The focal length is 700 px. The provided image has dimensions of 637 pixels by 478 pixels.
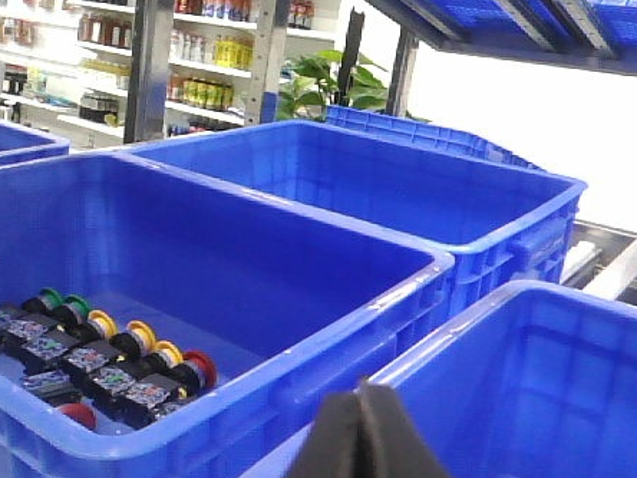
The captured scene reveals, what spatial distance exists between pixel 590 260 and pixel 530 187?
32.5 cm

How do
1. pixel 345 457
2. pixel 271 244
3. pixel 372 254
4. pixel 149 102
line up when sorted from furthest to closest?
pixel 149 102 > pixel 271 244 > pixel 372 254 > pixel 345 457

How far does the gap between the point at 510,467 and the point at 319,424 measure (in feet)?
1.59

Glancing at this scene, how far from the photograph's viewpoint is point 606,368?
18.65 inches

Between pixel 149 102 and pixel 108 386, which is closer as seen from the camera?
pixel 108 386

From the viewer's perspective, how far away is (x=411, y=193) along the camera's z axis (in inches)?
35.77

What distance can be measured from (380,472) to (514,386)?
0.45 m

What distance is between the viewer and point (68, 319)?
0.68 metres

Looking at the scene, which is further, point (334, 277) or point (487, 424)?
point (334, 277)

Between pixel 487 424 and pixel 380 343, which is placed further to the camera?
pixel 487 424

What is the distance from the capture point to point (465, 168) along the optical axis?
2.804ft

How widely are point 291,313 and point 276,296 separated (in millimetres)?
22

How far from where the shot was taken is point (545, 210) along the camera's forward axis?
66.9 centimetres

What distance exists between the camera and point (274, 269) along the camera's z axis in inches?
25.03

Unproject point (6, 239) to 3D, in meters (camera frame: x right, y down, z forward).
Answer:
(-0.296, 0.000, 0.688)

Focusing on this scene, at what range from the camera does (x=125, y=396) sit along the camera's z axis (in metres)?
0.57

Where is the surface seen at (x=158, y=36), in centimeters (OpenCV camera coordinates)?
(-31.7, -40.1, 142.9)

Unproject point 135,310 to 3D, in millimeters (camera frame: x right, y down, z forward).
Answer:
(-193, 76, 754)

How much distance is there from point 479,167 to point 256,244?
334 mm

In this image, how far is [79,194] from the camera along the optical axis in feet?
2.43

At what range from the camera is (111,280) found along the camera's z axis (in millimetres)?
781

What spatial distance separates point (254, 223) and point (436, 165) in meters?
0.33

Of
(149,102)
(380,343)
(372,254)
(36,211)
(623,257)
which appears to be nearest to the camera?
(380,343)
